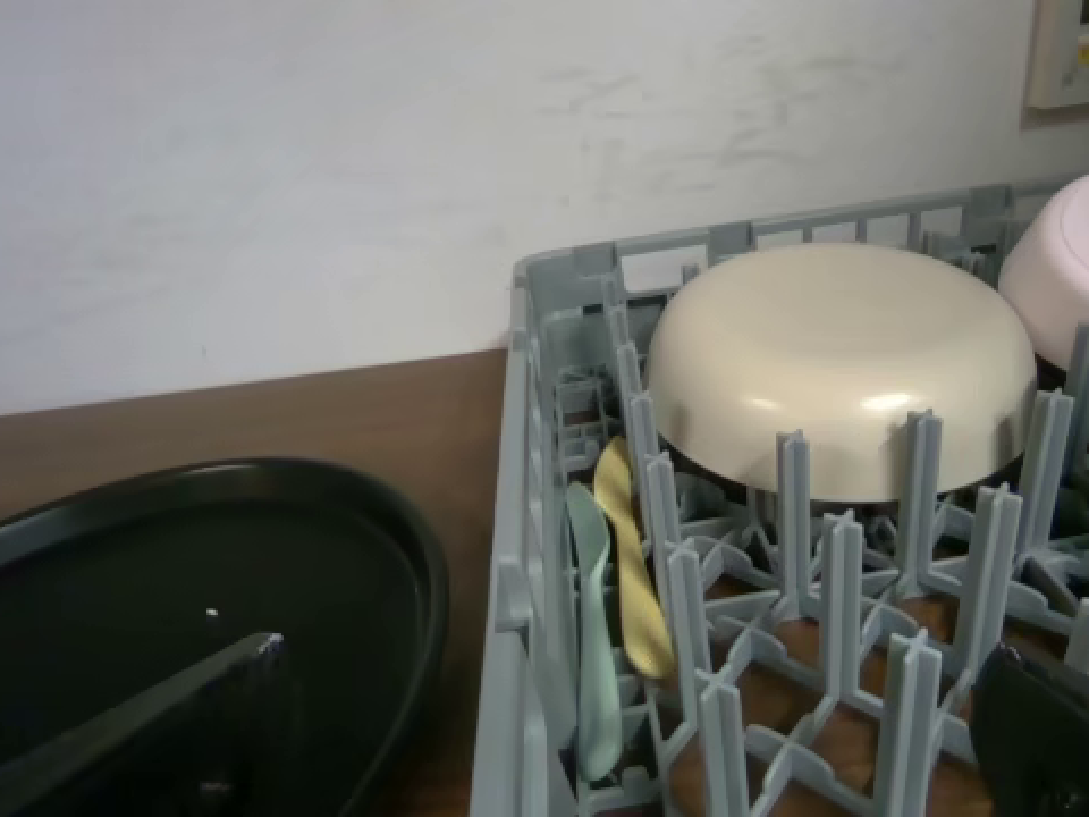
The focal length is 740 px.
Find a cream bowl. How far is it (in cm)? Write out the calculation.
Pixel: (820, 339)
Edges: (649, 356), (1033, 388)
Size in the image = sqrt((1033 - 649)^2 + (388 - 356)^2) = 385 px
Real size ≈ 17.9 cm
Depth = focal length * real size / size in the image = 740 * 17.9 / 385 = 34.4 cm
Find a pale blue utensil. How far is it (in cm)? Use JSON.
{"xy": [600, 711], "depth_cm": 26.1}
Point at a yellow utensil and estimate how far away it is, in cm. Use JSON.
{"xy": [645, 627], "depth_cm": 29.2}
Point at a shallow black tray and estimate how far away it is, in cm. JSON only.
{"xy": [85, 600], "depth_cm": 39.0}
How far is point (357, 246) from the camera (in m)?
0.58
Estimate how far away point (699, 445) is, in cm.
33.7
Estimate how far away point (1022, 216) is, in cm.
53.3
